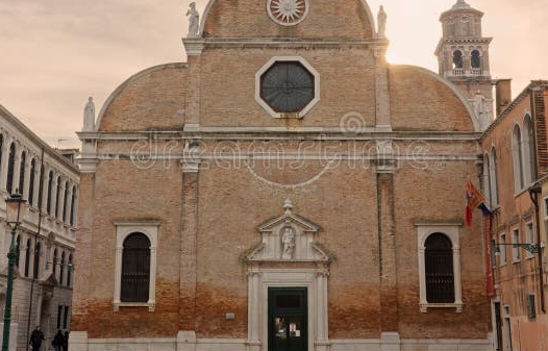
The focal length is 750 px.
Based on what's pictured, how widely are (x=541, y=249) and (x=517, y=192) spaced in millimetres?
2413

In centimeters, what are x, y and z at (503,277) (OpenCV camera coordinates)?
(767, 340, 2507)

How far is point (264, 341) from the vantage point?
85.9 ft

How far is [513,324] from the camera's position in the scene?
24185 mm

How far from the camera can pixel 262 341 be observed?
26160 millimetres

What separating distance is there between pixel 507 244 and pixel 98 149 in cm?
1473

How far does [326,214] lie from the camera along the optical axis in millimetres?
26958

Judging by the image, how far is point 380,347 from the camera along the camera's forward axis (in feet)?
84.7

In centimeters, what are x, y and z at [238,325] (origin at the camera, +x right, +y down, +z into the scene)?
(-124, 518, 2623)

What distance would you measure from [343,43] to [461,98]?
4912 mm

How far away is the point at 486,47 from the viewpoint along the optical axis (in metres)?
59.8

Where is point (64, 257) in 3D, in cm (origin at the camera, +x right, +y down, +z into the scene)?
(-1108, 433, 4002)

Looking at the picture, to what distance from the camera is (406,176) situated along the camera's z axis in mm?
27216

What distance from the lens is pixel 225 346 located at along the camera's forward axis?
26.0 m

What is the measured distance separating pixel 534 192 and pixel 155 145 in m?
13.4

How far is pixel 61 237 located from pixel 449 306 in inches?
855

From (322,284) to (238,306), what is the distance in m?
3.04

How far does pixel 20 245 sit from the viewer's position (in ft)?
108
